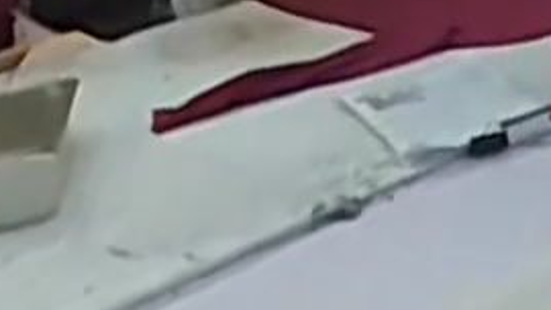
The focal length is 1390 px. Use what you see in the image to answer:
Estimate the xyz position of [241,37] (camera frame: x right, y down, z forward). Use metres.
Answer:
(-0.051, -0.182, 2.181)

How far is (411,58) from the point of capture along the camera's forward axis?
6.534ft

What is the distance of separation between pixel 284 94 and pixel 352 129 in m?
0.164

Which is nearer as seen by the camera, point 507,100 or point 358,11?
point 507,100

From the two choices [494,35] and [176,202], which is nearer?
[176,202]

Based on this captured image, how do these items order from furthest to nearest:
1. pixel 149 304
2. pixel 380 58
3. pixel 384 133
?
pixel 380 58
pixel 384 133
pixel 149 304

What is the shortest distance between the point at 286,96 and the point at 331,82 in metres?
0.095

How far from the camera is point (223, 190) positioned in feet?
5.220

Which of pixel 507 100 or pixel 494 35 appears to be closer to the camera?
pixel 507 100

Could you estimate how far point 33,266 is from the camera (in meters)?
1.556

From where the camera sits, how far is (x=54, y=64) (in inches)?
87.08

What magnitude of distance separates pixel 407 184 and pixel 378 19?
0.568 m

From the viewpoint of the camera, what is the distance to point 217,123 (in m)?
1.825

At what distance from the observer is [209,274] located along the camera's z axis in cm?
150.7

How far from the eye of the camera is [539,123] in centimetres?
167.7

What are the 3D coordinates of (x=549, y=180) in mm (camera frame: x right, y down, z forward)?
(312, 28, 1563)

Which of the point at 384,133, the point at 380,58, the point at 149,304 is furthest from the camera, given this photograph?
the point at 380,58

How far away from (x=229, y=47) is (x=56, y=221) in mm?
645

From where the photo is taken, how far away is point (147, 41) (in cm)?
218.0

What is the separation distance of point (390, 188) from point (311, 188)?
3.68 inches

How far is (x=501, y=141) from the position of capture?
168.1 cm

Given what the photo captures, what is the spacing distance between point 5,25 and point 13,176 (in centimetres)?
103.3

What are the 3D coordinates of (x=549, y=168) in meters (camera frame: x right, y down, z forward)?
(0.316, 0.015, 1.586)
